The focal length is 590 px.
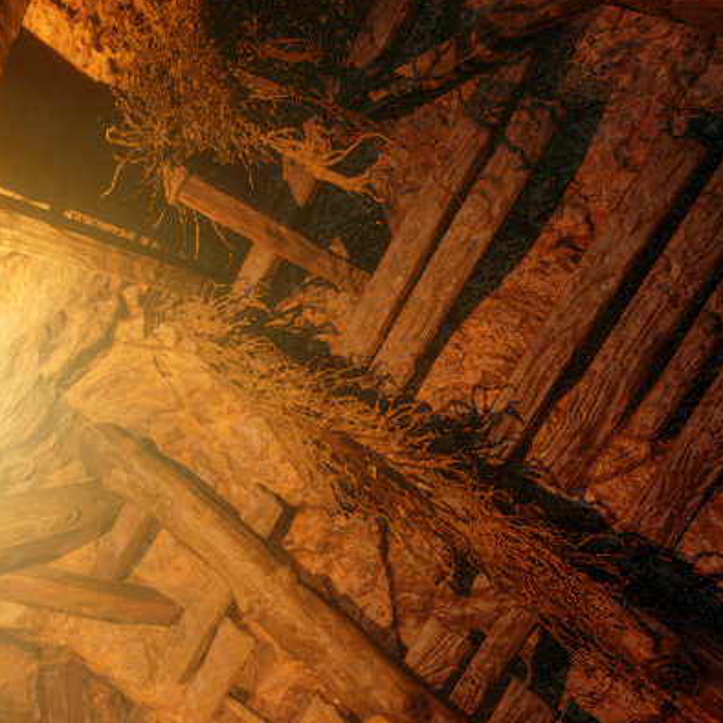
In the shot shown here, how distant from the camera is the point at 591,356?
3349 millimetres

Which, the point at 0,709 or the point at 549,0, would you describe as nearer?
the point at 549,0

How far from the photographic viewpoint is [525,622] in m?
3.20

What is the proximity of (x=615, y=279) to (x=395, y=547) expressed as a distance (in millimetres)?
1957

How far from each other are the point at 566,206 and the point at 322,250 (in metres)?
1.46

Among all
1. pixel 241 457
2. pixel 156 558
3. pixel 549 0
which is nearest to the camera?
pixel 549 0

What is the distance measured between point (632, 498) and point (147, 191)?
2.91 m

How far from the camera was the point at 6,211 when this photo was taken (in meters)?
2.13

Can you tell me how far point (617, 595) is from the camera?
8.77 feet

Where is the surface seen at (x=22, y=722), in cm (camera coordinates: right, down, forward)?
(-231, 245, 375)

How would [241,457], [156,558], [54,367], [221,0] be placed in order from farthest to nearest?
[156,558] → [241,457] → [54,367] → [221,0]

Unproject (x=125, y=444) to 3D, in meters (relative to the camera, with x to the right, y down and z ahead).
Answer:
(-1.61, 0.57, 3.82)

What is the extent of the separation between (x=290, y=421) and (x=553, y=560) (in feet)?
4.80

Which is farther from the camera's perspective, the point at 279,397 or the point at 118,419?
the point at 118,419

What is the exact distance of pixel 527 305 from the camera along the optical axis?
11.7ft

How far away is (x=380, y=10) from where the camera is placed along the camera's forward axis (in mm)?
3399

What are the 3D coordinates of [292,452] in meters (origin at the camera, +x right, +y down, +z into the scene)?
(-0.42, 0.54, 3.44)

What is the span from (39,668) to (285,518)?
1984mm

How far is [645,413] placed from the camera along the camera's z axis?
3.12m

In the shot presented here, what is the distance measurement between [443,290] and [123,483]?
2.38 metres

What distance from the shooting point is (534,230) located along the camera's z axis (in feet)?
12.1

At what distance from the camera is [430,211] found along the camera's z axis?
3500 millimetres

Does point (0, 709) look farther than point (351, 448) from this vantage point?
Yes
